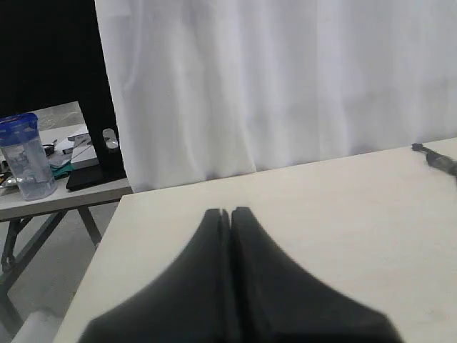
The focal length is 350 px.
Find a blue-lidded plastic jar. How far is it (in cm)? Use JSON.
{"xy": [25, 156], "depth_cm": 74.3}
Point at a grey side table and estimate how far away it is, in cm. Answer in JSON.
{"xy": [64, 193], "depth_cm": 76.5}
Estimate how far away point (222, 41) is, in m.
0.607
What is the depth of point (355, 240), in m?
0.479
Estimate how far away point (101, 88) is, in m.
0.716
